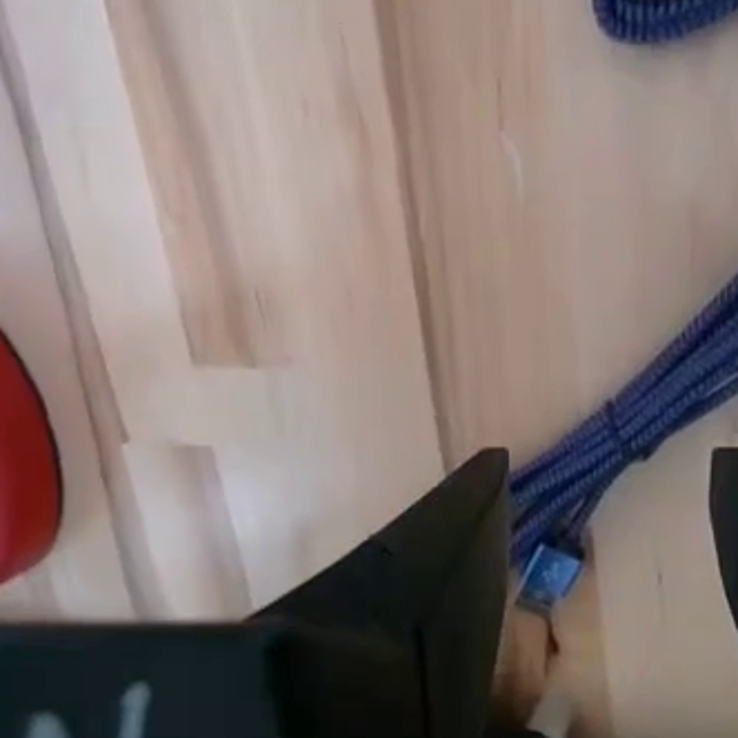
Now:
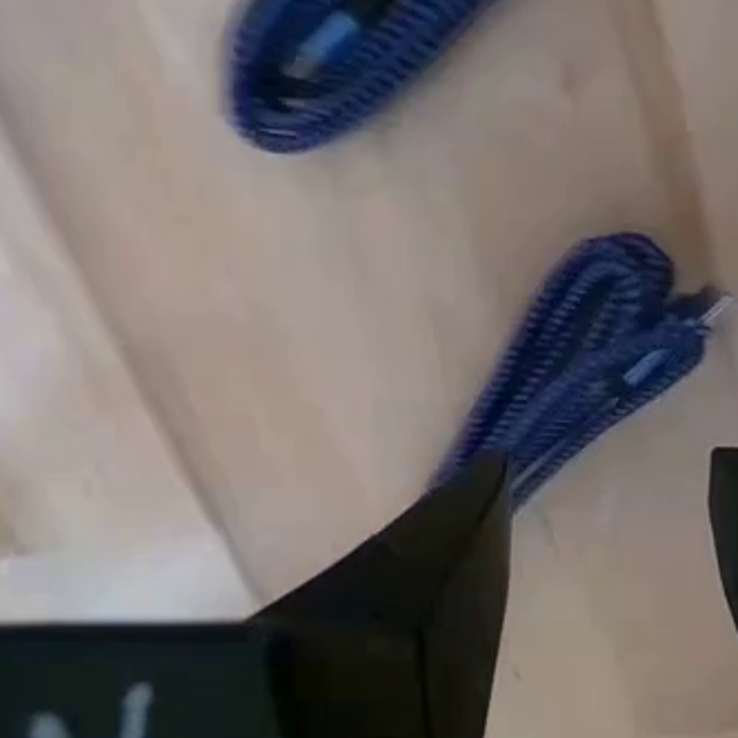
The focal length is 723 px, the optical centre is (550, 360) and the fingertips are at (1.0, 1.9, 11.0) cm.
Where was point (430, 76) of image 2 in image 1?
out of view
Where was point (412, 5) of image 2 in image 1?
out of view
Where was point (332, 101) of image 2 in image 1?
[679, 5]
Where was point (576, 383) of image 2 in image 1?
out of view
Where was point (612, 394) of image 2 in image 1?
out of view
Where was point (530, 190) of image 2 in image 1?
out of view
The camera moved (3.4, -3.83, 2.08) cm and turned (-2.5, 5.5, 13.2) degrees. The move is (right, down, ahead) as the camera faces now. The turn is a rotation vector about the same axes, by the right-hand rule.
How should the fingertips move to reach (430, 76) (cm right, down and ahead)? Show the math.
Same point in image 1: out of view, so can't triangulate
Estimated depth ≈ 13.5 cm
Right of the camera = (x - centre x) × depth / focal length = (430 - 550) × 13.5 / 723 = -2.2 cm
Down from the camera = (y - centre y) × depth / focal length = (76 - 360) × 13.5 / 723 = -5.3 cm
From the fingertips = (right, down, depth) - fingertips = (-2.2, -5.3, 13.5) - (1.0, 1.9, 11.0) = (-3.2, -7.2, 2.5) cm
Between the fingers? no
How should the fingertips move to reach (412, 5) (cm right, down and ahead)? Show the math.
Same point in image 1: out of view, so can't triangulate
Estimated depth ≈ 12.1 cm
Right of the camera = (x - centre x) × depth / focal length = (412 - 550) × 12.1 / 723 = -2.3 cm
Down from the camera = (y - centre y) × depth / focal length = (5 - 360) × 12.1 / 723 = -5.9 cm
From the fingertips = (right, down, depth) - fingertips = (-2.3, -5.9, 12.1) - (1.0, 1.9, 11.0) = (-3.3, -7.8, 1.1) cm
Between the fingers? no
